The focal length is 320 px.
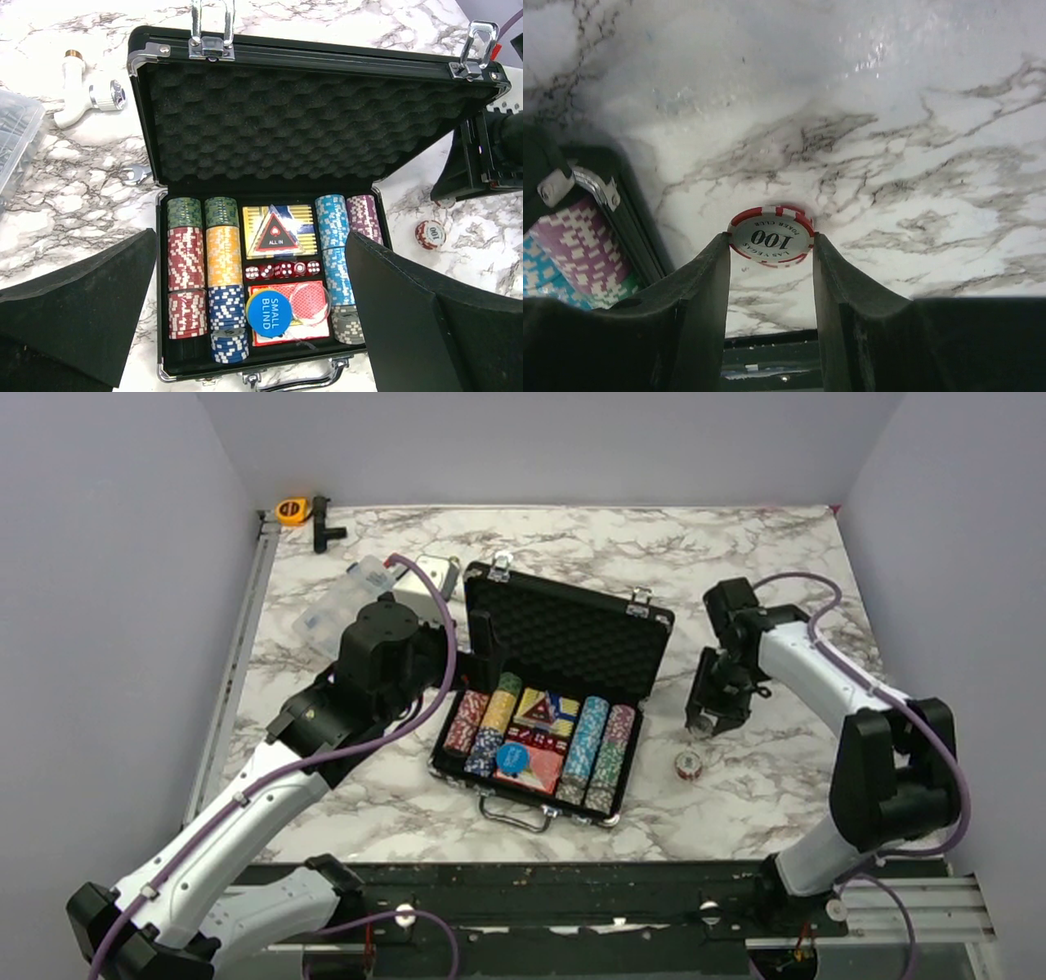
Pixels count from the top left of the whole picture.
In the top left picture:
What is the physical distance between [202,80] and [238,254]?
0.668 feet

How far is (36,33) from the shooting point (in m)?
0.45

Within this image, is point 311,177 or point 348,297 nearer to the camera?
point 348,297

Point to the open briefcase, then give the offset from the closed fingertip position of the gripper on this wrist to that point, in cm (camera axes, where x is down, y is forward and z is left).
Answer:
(311, 123), offset (-9.1, 14.9, -5.0)

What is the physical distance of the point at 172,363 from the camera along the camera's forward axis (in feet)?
1.09

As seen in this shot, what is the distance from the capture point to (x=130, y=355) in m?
0.35

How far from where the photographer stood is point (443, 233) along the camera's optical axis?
0.46m

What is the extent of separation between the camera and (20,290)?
0.08 m

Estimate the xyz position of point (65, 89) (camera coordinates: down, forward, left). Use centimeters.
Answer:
(-14.5, 41.4, 26.0)

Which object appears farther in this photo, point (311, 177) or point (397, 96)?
point (311, 177)

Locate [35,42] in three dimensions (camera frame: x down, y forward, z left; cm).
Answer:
(-21.8, 43.9, 31.7)

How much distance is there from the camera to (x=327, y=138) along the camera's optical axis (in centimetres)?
33.3

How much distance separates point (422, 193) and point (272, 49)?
1.284ft

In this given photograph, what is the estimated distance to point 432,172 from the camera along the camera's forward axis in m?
0.52

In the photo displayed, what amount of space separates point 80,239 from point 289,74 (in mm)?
306

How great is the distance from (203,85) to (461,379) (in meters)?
0.23

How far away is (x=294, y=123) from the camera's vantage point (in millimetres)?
298

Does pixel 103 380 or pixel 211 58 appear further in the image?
pixel 211 58
